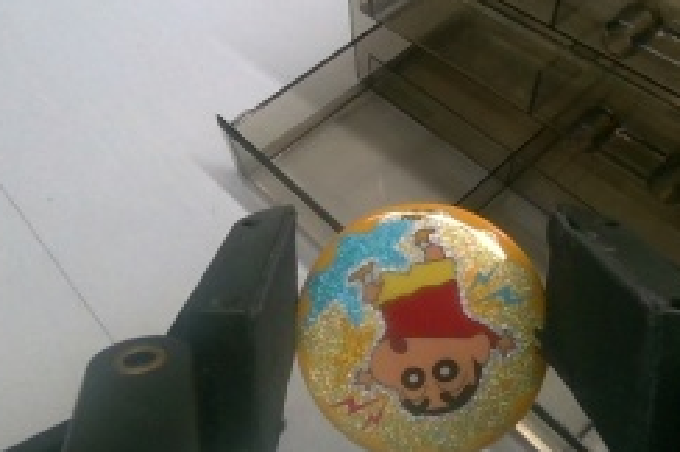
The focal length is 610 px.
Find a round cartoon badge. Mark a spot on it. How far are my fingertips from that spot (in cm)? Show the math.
Where the fingertips would meet: pixel (417, 255), depth ≈ 11.2 cm
Round cartoon badge: pixel (422, 297), depth ≈ 8.7 cm
Ahead = object depth - fingertip depth = 8.7 - 11.2 = -2.5 cm
Right of the fingertips ≈ -0.1 cm
Down from the fingertips ≈ 0.5 cm
Straight-line distance = sqrt(ahead^2 + right^2 + down^2) = sqrt((-2.5)^2 + (-0.1)^2 + 0.5^2) = 2.6 cm
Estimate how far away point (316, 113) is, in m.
0.240
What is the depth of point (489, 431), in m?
0.085
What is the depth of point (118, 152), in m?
0.241
